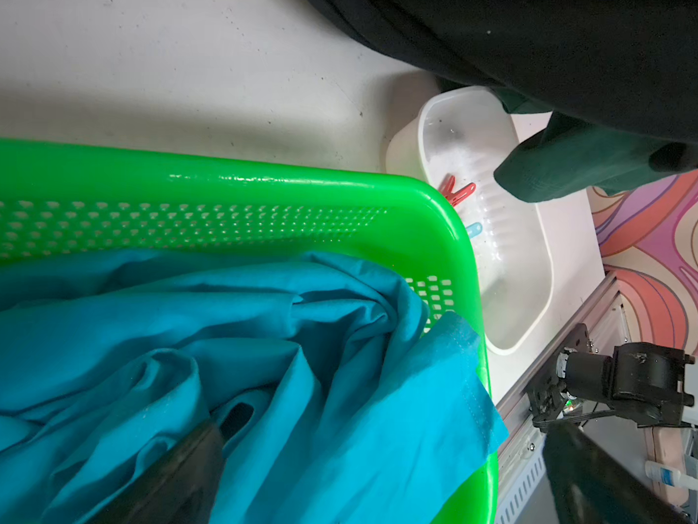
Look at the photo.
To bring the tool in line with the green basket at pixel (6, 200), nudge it left.
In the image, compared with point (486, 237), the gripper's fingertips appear lower.
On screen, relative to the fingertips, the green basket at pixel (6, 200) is higher.
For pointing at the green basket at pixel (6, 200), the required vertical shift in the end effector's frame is up.
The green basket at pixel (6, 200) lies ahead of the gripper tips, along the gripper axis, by 1.9 inches.
